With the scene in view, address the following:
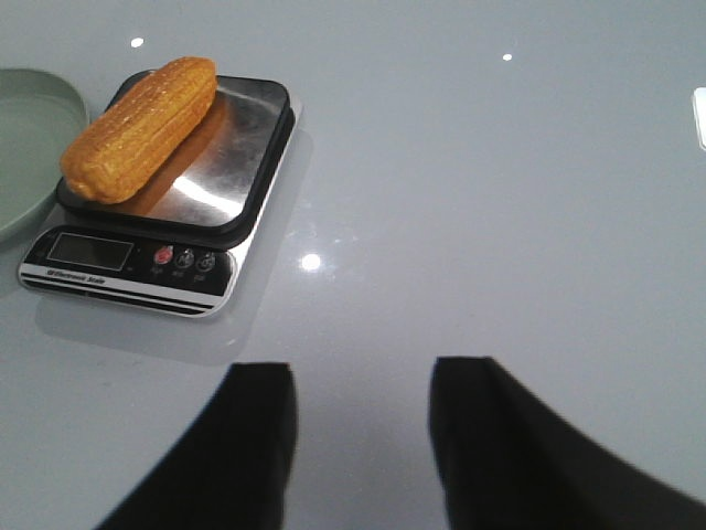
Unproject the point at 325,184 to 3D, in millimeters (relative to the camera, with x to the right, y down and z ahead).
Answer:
(-18, -50, 402)

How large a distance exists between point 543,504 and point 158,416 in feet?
0.94

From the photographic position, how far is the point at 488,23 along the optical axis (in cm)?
49.4

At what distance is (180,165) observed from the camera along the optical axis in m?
0.37

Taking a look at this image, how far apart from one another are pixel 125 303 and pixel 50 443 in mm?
88

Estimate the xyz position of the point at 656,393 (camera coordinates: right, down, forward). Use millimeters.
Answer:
(169, 78, 301)

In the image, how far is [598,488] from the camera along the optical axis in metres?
0.07

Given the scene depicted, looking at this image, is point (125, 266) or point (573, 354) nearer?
point (573, 354)

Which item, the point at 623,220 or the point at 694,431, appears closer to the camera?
the point at 694,431

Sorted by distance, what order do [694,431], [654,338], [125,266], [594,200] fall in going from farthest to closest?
[594,200] → [125,266] → [654,338] → [694,431]

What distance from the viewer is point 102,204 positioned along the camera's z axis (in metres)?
0.36

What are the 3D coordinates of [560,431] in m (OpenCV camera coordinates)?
(0.033, 0.028, 0.086)

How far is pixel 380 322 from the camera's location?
1.107 feet

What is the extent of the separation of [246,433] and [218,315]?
0.878ft

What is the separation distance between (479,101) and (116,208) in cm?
28.5

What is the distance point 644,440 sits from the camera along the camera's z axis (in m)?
0.29

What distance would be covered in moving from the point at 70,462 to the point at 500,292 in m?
0.27

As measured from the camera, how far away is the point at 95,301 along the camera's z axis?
14.29 inches

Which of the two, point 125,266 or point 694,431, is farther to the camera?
point 125,266

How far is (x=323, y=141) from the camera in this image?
0.43m

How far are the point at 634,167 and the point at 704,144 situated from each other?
0.188 ft

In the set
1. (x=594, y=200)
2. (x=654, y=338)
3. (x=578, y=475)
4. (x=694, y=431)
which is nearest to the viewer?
(x=578, y=475)

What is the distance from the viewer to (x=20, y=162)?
43.3 centimetres
